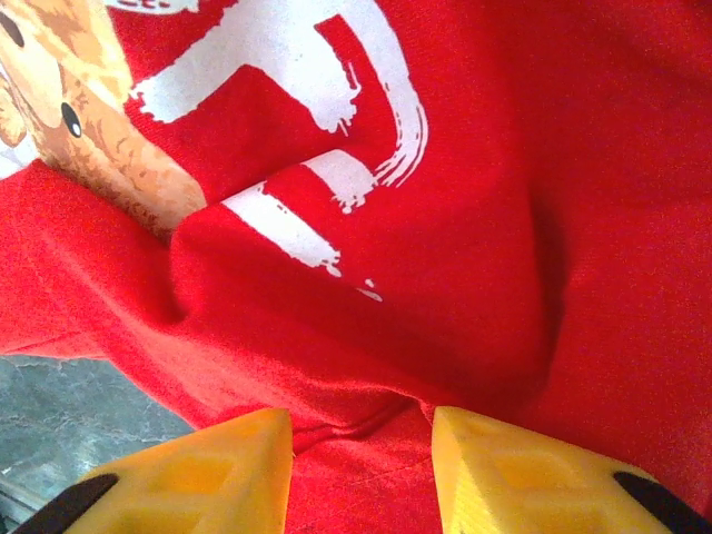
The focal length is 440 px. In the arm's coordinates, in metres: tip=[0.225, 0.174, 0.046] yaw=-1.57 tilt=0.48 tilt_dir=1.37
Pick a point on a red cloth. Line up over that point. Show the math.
Red cloth: pixel (537, 261)
Where the gripper would land: (377, 406)
Error right in the picture ~ 0.028 m
Error up in the picture ~ 0.037 m
Picture right, in the arm's axes = (cos(yaw), sin(yaw)) = (cos(-1.57), sin(-1.57)) = (0.001, -1.000)
Picture up, in the arm's axes = (-sin(yaw), cos(yaw)) = (1.000, 0.001)
Move = error right * picture right + error up * picture up = 0.028 * (0.001, -1.000) + 0.037 * (1.000, 0.001) = (0.037, -0.028) m
Target = tip + move = (0.225, 0.174) + (0.037, -0.028) = (0.262, 0.146) m
Distance to move = sqrt(0.037**2 + (-0.028)**2) = 0.046 m
Lined up before moving (within 0.02 m)? 0.046 >= 0.02, so no
